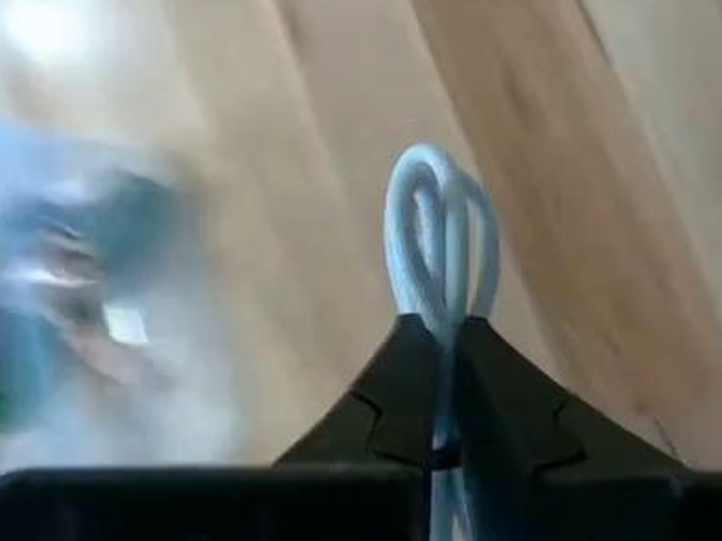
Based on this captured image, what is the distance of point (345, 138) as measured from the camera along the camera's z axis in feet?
0.63

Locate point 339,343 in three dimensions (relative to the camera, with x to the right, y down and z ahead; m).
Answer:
(-0.007, 0.024, 0.202)

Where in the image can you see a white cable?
[437, 247]

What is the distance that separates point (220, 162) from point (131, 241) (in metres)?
0.04

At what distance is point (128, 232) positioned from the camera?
0.731ft

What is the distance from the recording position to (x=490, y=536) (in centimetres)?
7.7

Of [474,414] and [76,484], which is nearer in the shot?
[76,484]

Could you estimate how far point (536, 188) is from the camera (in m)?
0.16

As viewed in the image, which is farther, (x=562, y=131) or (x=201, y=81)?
(x=201, y=81)

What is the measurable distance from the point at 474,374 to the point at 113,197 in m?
0.19

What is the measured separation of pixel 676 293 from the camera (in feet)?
0.48

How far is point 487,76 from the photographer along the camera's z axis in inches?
6.55

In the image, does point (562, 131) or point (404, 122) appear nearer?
point (562, 131)

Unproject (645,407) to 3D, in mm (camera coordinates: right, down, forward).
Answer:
(75, 36, 153)

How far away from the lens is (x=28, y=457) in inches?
11.39

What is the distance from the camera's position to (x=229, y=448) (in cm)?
22.3

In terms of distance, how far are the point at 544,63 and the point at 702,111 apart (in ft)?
0.14
